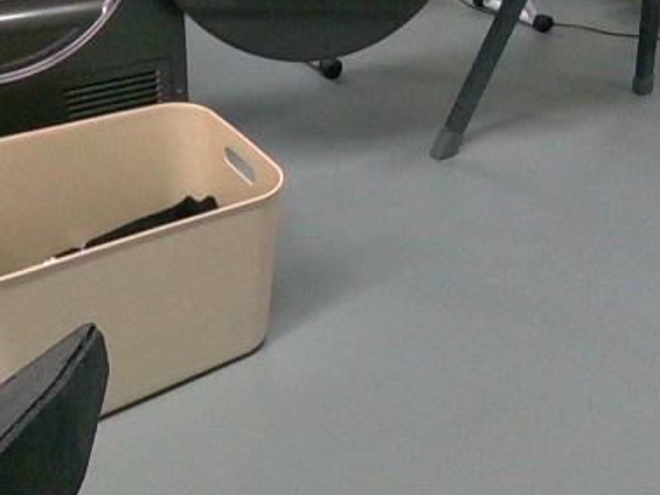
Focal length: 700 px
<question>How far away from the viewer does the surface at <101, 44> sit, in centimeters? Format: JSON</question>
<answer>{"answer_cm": 98.7}</answer>
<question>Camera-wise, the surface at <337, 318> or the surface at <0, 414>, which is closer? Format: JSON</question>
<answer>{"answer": "surface at <0, 414>"}</answer>
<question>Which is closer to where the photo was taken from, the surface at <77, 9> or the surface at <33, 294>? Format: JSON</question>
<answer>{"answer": "surface at <33, 294>"}</answer>
